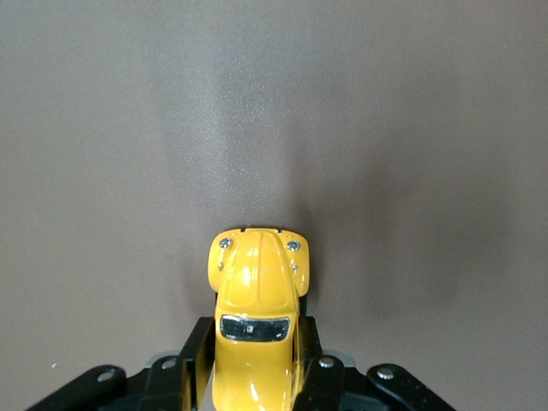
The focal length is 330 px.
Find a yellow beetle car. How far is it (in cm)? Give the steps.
Pixel: (258, 265)
Edge pixels: (215, 319), (298, 319)
Size in pixels = 298 - 215 = 83 px
Actual size ≈ 3.6 cm
Distance = focal length · actual size / size in pixels = 330 · 3.6 / 83 = 14.3 cm
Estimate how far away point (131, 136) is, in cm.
15.8
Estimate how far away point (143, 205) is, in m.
0.164
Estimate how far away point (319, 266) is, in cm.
16.3
